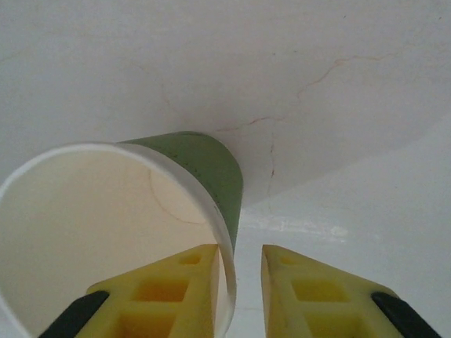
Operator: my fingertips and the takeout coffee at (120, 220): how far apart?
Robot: 3.8 in in a straight line.
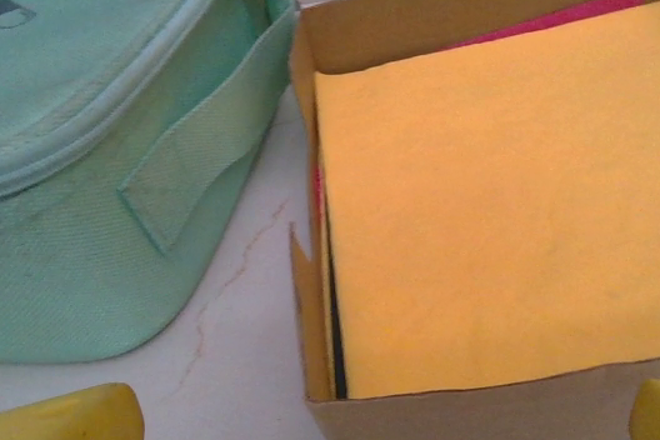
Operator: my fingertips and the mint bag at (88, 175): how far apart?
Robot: 4.6 in in a straight line.
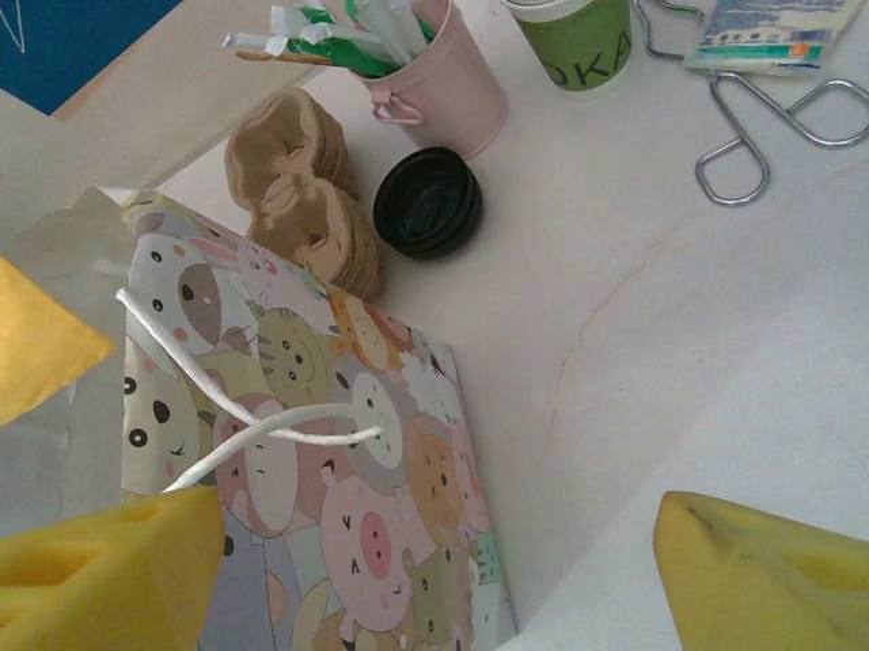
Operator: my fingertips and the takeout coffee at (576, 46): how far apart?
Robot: 14.8 in in a straight line.
